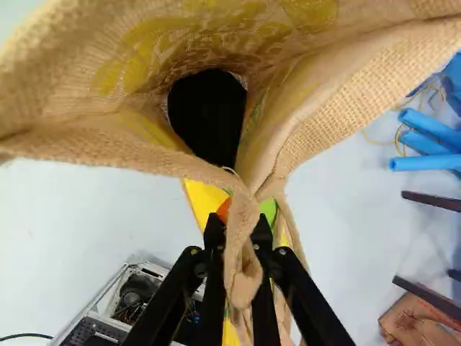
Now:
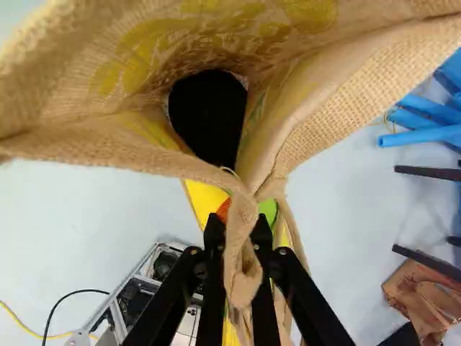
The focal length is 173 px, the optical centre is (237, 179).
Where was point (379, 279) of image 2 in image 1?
[376, 313]
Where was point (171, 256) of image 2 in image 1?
[143, 281]
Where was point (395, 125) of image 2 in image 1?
[406, 147]
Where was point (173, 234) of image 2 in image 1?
[149, 252]
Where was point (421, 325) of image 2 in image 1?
out of view
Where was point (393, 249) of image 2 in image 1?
[393, 281]
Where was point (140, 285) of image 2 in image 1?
[94, 326]
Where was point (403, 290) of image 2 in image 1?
[401, 327]
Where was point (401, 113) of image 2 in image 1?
[414, 136]
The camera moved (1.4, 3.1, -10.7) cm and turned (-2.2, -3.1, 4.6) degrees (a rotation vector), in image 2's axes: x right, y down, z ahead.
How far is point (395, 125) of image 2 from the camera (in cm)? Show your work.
In image 1: (406, 147)
Lens distortion: small
Corrected for the turn = (406, 147) rotated by (2.2, 3.1, -4.6) degrees = (423, 123)
Shift in x = 423 - 395 = 28 px
Pixels from centre = 423 - 237 = 186 px
Depth = (focal length * move right - pixels from centre * move ahead) / shift = (173 * 1.4 - 186 * (-10.7)) / 28 = (242.2 - (-1990.2)) / 28 = 2232.4 / 28 = 79.7 cm
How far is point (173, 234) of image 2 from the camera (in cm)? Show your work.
In image 1: (149, 252)
Lens distortion: small
Corrected for the turn = (149, 252) rotated by (2.2, 3.1, -4.6) degrees = (167, 249)
Shift in y = 249 - 234 = 15 px
Pixels from centre = 249 - 179 = 70 px
Depth = (focal length * move down - pixels from centre * move ahead) / shift = (173 * 3.1 - 70 * (-10.7)) / 15 = (536.3 - (-749)) / 15 = 1285.3 / 15 = 85.7 cm
